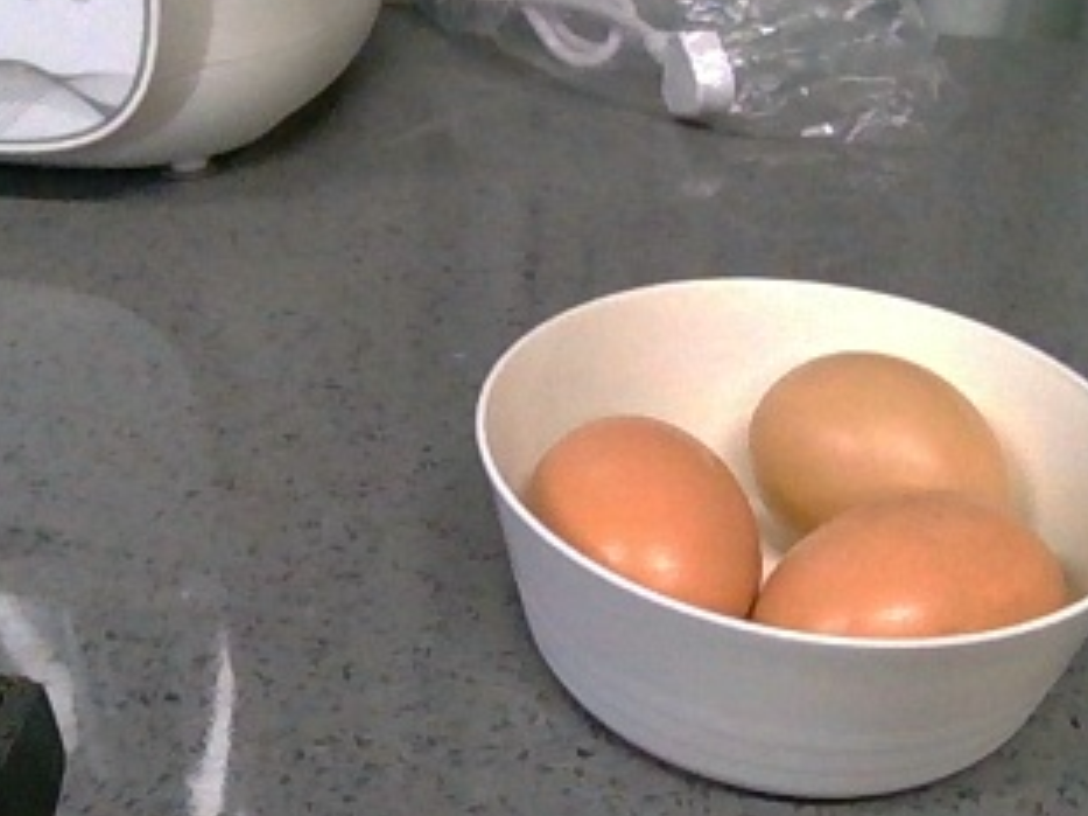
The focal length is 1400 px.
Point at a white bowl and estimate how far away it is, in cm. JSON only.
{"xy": [750, 705], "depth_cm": 21.4}
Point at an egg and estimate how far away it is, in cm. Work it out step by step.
Position in the image: (627, 488)
Opposite edges: (552, 453), (761, 558)
Size in pixels = sqrt((761 - 552)^2 + (558 - 453)^2) = 234 px
Physical size ≈ 4.2 cm
Depth = focal length * physical size / size in pixels = 1400 * 4.2 / 234 = 25.1 cm
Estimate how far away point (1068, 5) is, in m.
0.66
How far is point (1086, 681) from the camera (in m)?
0.26
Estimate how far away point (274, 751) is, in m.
0.24
